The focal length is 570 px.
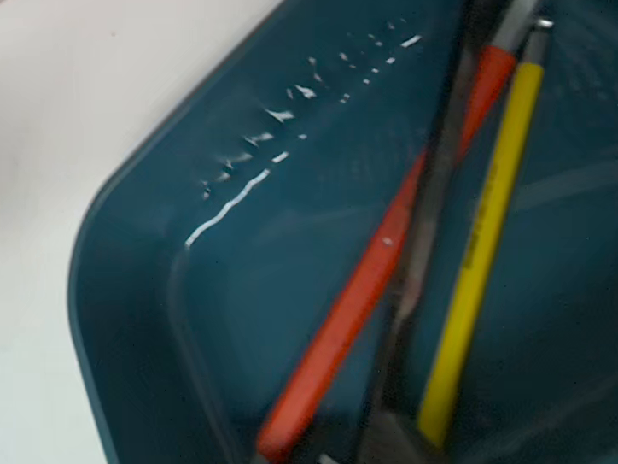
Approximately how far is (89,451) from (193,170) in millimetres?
151

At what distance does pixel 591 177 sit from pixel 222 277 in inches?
6.03

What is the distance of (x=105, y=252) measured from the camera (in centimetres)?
25.4

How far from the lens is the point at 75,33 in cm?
36.9

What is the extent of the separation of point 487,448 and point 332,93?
140mm

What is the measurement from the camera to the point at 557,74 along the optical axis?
244mm

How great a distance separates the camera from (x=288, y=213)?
0.920 feet

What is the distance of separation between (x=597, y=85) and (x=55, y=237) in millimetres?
283

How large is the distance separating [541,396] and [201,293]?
0.141 metres

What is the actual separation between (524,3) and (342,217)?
10.5cm

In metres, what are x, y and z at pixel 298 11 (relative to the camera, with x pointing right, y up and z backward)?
(-0.004, 0.082, -0.227)

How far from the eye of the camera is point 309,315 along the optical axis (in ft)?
0.878

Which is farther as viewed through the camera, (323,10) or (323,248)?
(323,248)

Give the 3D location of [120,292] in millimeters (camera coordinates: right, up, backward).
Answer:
(-87, -27, -264)

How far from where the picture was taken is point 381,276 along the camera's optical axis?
245mm

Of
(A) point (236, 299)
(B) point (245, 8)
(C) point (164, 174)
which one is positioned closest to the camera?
(C) point (164, 174)

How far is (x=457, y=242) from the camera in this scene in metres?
0.250

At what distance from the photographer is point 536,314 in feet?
0.779

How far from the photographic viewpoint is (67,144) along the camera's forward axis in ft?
1.151

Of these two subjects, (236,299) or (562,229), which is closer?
(562,229)

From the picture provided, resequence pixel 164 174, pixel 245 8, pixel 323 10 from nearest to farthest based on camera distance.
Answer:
pixel 323 10, pixel 164 174, pixel 245 8

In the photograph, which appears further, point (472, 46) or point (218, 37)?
point (218, 37)

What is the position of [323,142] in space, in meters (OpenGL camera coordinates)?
(0.005, 0.040, -0.279)
